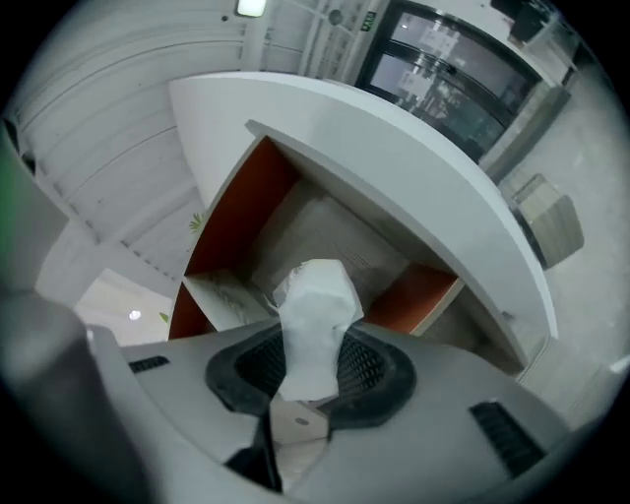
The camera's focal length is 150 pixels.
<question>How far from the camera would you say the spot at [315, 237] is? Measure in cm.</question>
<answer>From the viewpoint of this photo, the spot at [315, 237] is 27.2 centimetres away.</answer>
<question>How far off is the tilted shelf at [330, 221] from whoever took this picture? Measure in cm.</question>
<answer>The depth at the tilted shelf at [330, 221] is 26.5 centimetres.</answer>
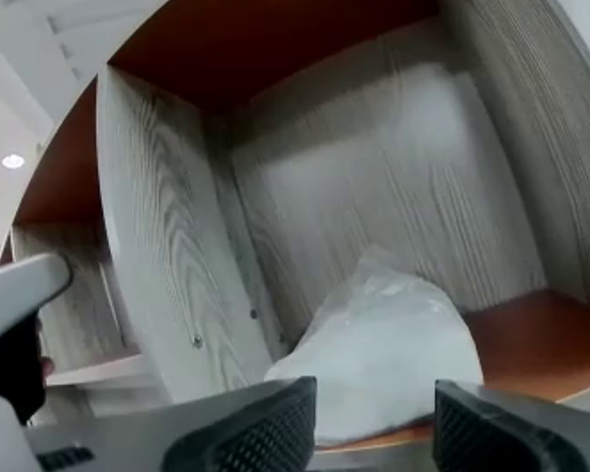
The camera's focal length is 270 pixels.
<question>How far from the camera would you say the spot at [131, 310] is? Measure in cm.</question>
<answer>From the viewpoint of this photo, the spot at [131, 310] is 14.8 centimetres away.</answer>
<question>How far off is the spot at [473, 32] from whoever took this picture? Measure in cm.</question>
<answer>The depth at the spot at [473, 32] is 13.6 centimetres.</answer>
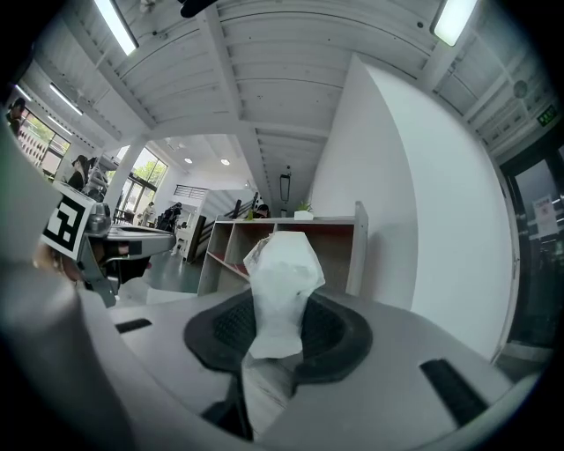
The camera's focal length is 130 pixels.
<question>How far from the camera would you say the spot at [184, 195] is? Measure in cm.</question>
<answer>From the viewpoint of this photo, the spot at [184, 195] is 555.3 centimetres away.</answer>
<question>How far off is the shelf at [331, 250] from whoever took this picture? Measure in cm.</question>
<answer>The depth at the shelf at [331, 250] is 41.3 centimetres.</answer>
